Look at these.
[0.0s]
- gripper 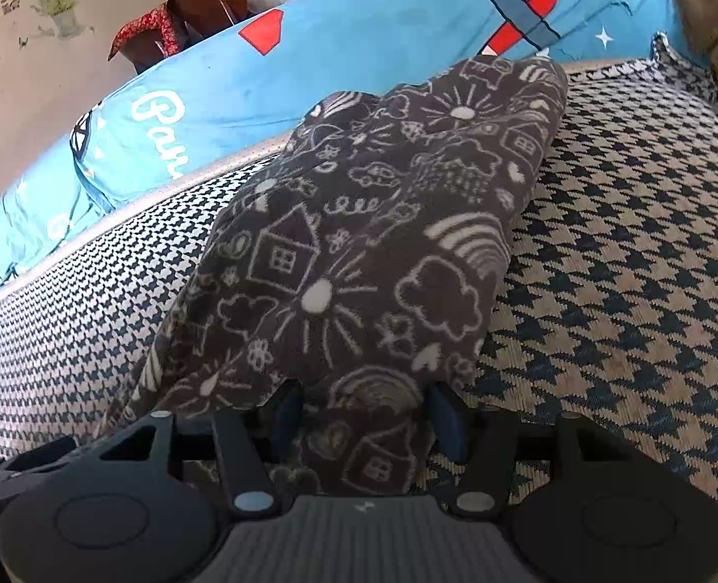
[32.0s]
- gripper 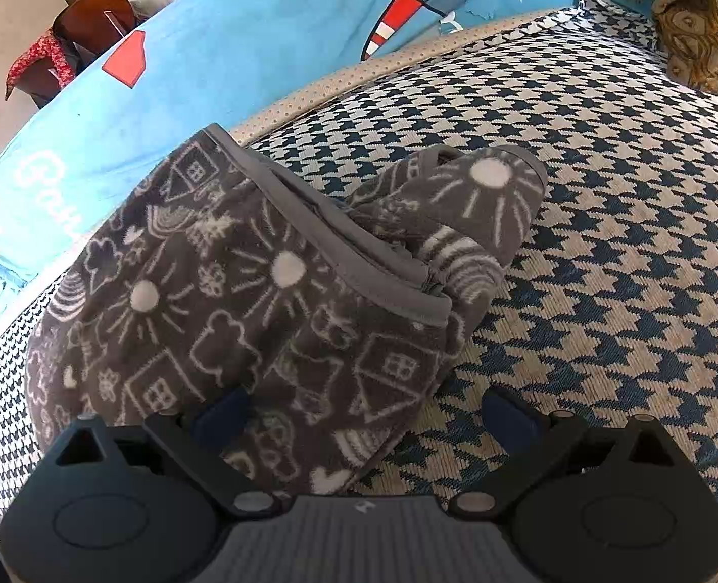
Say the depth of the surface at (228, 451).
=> The surface at (228, 451) sits about 131 millimeters away.
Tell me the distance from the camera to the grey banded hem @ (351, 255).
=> I'd say 143 millimeters.
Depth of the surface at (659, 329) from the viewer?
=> Approximately 131 millimeters.
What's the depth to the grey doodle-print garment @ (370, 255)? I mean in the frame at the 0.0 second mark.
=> The camera is 158 millimeters from the grey doodle-print garment @ (370, 255).
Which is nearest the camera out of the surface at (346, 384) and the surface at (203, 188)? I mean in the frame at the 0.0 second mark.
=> That's the surface at (346, 384).
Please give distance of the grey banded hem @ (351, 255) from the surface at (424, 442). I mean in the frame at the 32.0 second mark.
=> Approximately 84 millimeters.
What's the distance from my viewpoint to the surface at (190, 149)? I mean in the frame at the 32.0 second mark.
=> That's 201 millimeters.
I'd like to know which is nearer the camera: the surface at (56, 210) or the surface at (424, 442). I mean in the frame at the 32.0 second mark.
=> The surface at (424, 442) is closest.
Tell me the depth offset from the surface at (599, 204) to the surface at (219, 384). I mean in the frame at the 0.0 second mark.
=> Depth difference is -26 millimeters.
